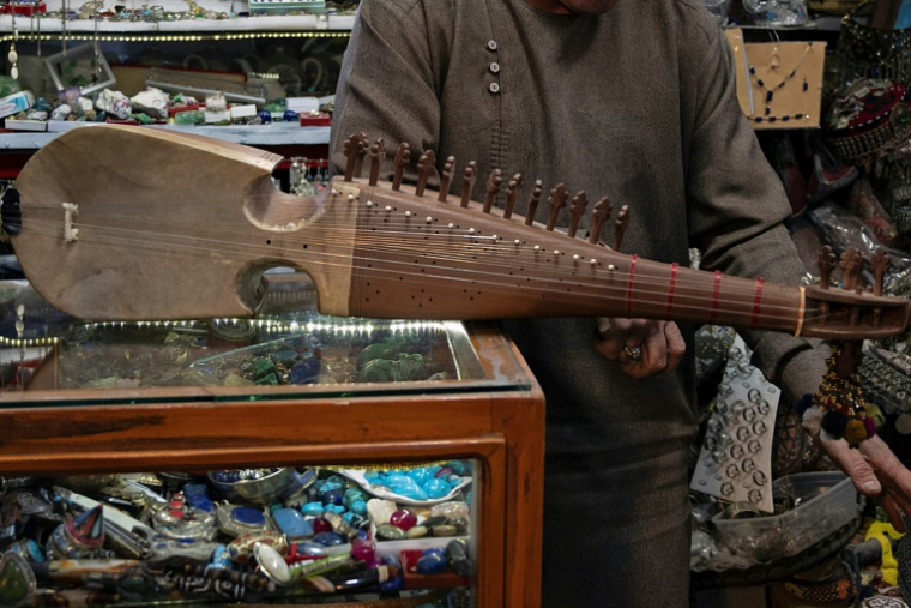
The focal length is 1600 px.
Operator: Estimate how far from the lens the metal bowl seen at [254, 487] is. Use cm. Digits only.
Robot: 144
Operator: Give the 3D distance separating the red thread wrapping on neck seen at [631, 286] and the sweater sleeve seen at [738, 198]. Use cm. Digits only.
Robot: 32
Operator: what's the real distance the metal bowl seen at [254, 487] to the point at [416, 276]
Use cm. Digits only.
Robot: 24
